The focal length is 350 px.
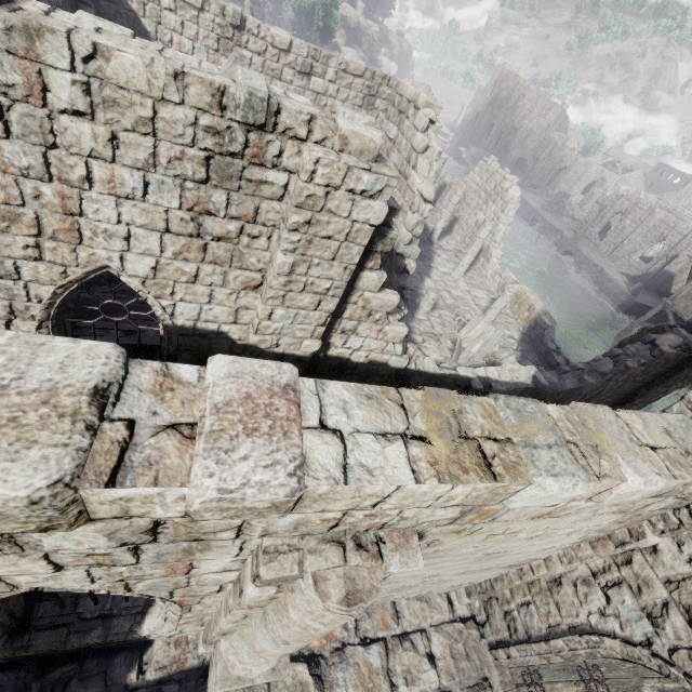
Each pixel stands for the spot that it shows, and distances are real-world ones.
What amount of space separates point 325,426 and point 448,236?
929 inches

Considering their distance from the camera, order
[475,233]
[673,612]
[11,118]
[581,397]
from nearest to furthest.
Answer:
[11,118], [673,612], [581,397], [475,233]

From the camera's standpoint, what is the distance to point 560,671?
6070 mm

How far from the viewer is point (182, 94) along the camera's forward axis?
379 centimetres

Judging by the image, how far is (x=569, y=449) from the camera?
293cm

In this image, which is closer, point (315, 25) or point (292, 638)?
point (292, 638)

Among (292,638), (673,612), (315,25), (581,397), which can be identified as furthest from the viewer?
(315,25)

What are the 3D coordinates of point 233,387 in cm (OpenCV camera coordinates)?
(-69, 25, 210)

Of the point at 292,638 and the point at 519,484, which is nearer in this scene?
the point at 519,484

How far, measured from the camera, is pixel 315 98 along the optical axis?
40.3 feet

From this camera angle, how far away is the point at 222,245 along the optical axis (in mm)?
5223

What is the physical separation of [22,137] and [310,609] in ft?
18.1

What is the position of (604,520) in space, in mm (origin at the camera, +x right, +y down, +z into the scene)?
(3157, 2129, 4219)

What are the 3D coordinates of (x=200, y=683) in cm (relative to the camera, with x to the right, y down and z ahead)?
(-226, 526, 538)

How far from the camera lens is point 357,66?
11820 mm

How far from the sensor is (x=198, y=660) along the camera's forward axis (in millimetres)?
5547

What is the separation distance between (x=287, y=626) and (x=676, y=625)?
5.29 m

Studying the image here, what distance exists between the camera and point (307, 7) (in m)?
53.2

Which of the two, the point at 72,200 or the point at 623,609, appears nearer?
the point at 72,200

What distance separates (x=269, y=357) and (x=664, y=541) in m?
6.75

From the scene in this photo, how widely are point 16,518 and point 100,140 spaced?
13.7ft

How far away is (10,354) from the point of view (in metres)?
1.74

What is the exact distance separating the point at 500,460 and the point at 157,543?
241cm
